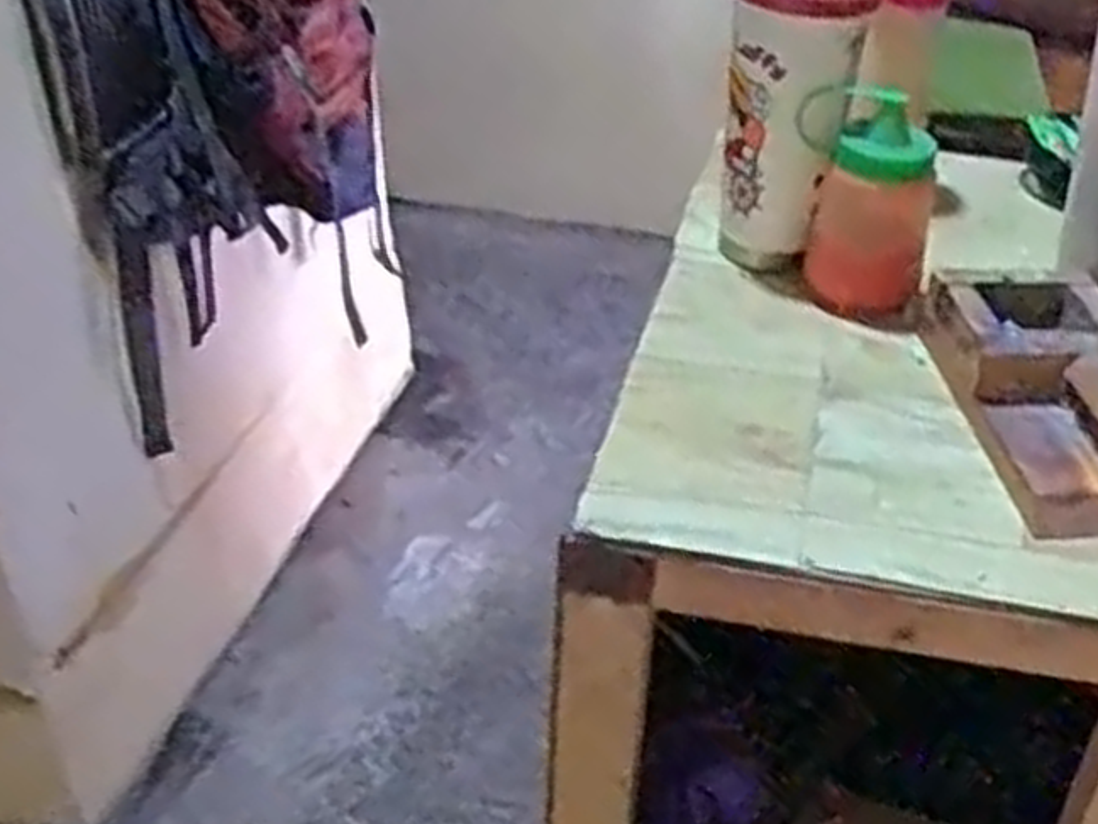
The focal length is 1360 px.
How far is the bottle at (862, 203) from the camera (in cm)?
82.4
